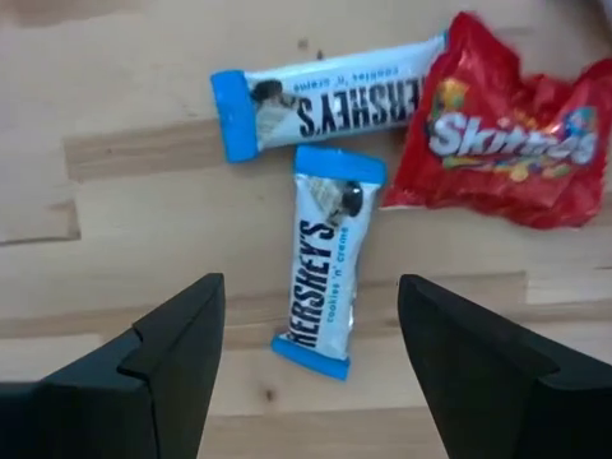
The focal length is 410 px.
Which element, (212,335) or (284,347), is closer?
(212,335)

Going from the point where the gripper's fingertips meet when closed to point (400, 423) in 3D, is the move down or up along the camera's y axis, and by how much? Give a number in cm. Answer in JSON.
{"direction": "down", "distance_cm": 6.8}

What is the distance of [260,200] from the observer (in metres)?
0.168

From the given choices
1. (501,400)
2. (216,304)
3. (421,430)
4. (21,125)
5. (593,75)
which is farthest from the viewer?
(421,430)

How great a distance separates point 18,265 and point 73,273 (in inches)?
1.03

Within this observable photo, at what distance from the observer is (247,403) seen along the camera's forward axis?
0.186m

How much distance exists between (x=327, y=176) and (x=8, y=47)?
0.140 m

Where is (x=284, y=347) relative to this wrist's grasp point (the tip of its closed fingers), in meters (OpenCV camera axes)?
(-0.013, 0.031, 0.062)

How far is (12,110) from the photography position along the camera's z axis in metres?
0.164

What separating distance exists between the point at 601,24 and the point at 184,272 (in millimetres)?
183

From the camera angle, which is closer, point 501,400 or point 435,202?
point 501,400

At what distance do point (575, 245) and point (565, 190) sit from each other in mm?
28

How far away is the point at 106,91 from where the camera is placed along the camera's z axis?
0.162 metres

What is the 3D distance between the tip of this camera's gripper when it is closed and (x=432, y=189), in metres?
0.071

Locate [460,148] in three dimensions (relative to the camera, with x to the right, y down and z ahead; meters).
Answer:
(0.052, -0.028, 0.143)

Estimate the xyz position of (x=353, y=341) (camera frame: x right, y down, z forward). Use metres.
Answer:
(0.020, 0.048, 0.178)

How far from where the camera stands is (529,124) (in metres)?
0.141

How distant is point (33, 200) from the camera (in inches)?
6.75

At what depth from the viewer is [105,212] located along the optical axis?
0.562 ft

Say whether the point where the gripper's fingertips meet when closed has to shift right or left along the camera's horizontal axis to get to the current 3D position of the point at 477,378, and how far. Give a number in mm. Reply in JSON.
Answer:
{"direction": "right", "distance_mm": 26}

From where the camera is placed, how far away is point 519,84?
0.142 metres

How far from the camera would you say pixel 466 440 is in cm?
8.0

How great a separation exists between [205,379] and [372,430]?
0.127m

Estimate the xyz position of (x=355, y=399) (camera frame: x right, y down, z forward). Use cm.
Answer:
(2.1, 7.5, 18.4)

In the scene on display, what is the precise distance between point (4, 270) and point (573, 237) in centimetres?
24.2

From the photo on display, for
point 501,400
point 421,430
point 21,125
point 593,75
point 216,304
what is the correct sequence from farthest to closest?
point 421,430
point 21,125
point 593,75
point 216,304
point 501,400

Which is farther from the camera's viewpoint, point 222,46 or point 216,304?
point 222,46
